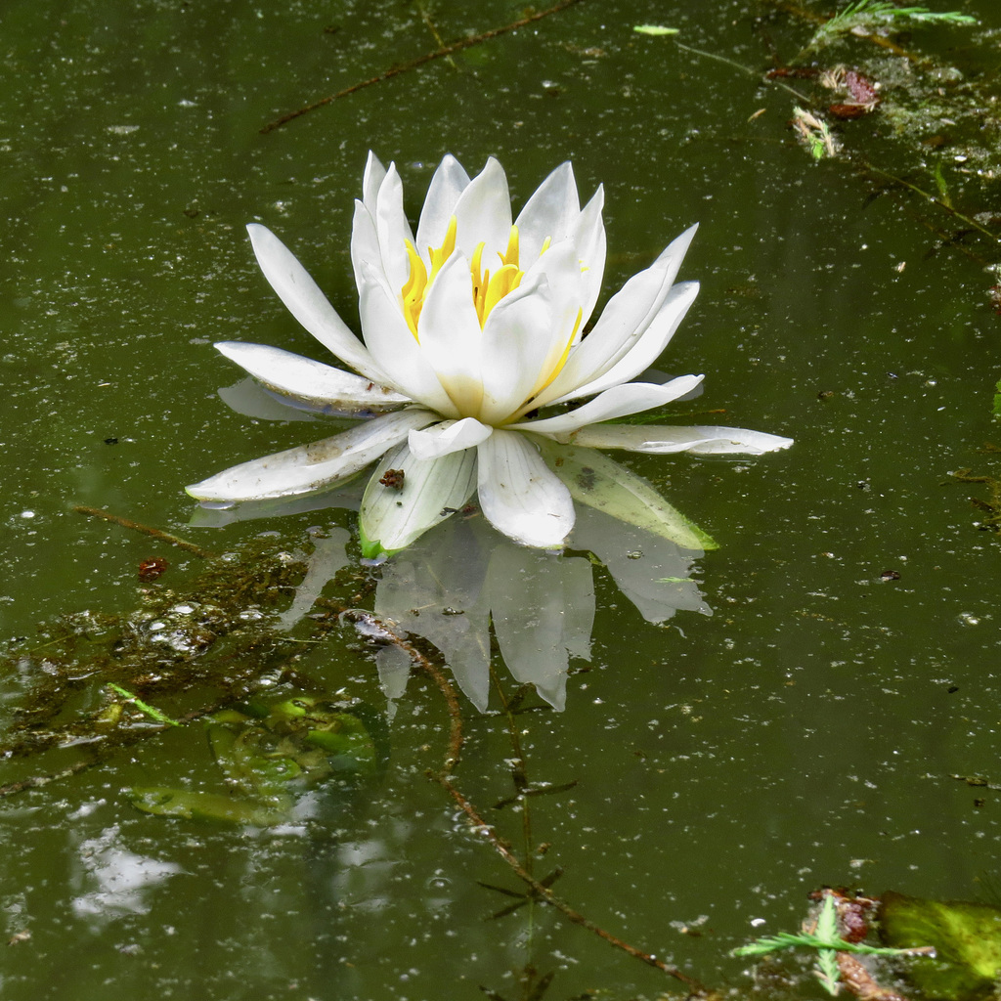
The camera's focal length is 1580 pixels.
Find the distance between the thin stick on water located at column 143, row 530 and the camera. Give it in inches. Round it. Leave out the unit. 13
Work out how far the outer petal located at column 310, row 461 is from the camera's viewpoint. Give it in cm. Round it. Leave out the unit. 34
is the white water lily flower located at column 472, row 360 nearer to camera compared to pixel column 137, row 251 Yes
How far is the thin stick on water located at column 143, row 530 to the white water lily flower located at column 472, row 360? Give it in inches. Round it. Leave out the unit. 3
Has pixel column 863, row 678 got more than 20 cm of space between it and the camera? Yes
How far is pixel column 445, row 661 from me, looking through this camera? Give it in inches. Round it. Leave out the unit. 12
